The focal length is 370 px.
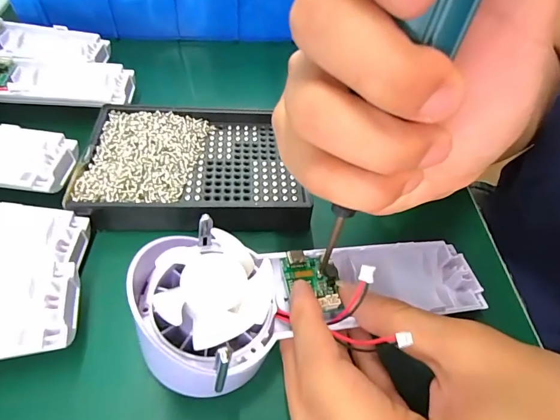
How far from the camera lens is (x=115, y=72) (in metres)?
0.273

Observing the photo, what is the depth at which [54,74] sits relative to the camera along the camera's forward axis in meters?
0.274

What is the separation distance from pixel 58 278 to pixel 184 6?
267mm

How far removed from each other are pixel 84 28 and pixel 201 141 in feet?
0.610

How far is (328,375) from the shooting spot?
0.406ft

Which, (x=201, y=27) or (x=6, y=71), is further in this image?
(x=201, y=27)

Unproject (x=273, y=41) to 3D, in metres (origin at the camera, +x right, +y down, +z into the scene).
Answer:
(-0.006, -0.165, 0.364)

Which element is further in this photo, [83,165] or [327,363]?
[83,165]

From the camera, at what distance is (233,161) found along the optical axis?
0.802ft

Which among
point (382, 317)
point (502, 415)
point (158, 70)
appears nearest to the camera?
point (502, 415)

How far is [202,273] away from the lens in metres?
0.153

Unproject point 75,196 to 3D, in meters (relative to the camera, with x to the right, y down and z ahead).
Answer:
(-0.114, -0.008, 0.207)

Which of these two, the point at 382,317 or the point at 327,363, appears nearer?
the point at 327,363

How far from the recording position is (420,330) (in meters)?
0.145

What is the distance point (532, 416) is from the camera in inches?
4.25

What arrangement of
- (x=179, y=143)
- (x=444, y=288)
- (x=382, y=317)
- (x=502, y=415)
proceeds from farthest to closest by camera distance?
1. (x=179, y=143)
2. (x=444, y=288)
3. (x=382, y=317)
4. (x=502, y=415)

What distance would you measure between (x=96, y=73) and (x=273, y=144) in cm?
14.4

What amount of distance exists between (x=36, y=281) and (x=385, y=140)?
169 millimetres

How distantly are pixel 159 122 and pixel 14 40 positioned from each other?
0.156 meters

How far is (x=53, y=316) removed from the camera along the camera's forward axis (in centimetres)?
16.1

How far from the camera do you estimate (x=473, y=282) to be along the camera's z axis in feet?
0.670

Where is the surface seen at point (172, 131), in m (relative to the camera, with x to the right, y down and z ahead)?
(-0.072, -0.052, 0.247)

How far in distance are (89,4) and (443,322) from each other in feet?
1.176
